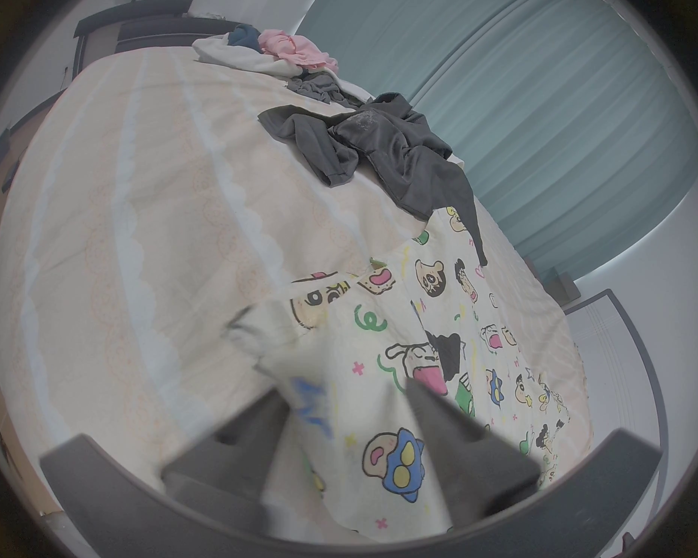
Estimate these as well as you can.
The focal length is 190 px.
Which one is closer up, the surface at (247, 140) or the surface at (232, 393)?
the surface at (232, 393)
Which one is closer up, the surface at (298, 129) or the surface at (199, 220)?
the surface at (199, 220)
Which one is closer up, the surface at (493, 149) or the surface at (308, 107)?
the surface at (308, 107)
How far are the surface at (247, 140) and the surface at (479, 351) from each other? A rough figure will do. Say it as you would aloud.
three hundred thirty-two millimetres
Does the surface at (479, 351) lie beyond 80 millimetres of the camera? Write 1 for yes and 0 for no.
1
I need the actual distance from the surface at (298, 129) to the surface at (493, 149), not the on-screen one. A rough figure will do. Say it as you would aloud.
one thousand four hundred eleven millimetres
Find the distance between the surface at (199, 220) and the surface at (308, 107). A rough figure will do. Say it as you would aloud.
three hundred thirty-five millimetres
